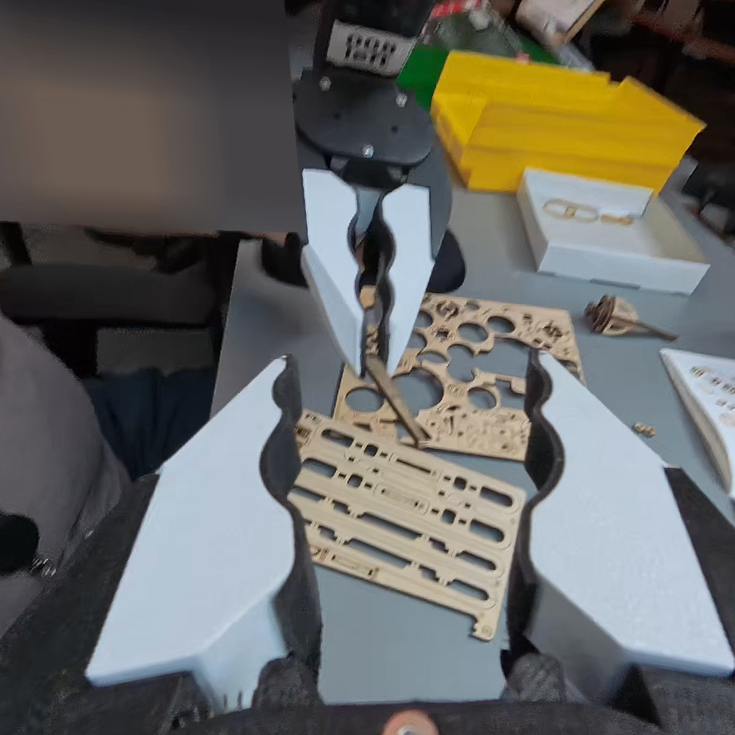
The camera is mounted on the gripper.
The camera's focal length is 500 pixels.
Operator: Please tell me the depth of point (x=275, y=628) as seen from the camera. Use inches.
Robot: approximately 2.7 in
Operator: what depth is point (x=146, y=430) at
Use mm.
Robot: approximately 467 mm
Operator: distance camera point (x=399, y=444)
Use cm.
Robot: approximately 30.5 cm
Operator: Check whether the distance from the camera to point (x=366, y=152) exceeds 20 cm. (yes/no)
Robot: yes
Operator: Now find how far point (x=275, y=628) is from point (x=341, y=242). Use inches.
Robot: approximately 7.7 in
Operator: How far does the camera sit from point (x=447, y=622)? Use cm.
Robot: approximately 23.1 cm
